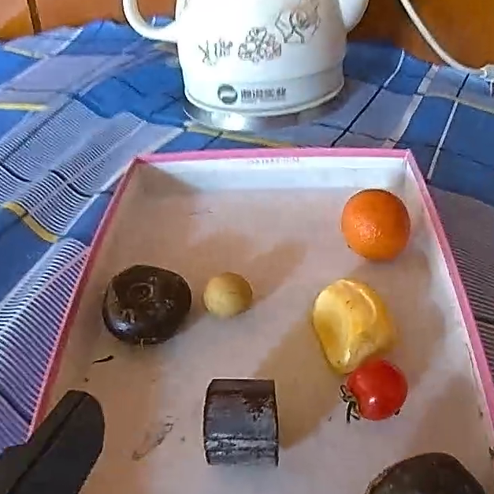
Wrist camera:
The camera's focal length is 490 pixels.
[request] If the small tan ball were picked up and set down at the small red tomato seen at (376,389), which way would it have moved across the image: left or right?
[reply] right
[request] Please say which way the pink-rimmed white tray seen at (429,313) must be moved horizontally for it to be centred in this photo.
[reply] left
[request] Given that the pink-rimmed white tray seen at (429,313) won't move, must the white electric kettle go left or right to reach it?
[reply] right
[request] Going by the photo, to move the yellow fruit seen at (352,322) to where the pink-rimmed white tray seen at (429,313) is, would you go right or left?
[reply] right
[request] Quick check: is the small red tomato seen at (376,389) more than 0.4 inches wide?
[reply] Yep
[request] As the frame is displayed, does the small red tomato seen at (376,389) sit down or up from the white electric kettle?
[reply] down
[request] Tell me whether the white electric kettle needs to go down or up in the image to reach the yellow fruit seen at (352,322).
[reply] down
